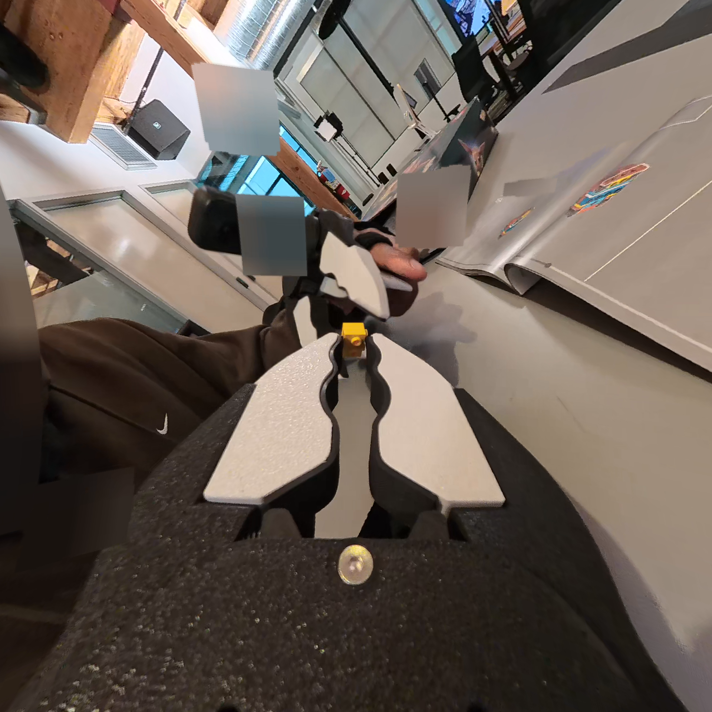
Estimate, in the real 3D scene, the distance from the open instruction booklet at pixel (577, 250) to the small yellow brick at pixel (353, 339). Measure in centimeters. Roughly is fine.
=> 14 centimeters
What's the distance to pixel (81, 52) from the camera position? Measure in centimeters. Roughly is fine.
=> 228 centimeters
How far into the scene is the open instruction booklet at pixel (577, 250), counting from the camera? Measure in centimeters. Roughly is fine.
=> 16 centimeters
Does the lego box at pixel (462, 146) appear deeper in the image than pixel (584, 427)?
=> Yep
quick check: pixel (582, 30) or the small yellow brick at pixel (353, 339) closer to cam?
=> The small yellow brick at pixel (353, 339)
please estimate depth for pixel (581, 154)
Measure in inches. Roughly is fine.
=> 12 inches
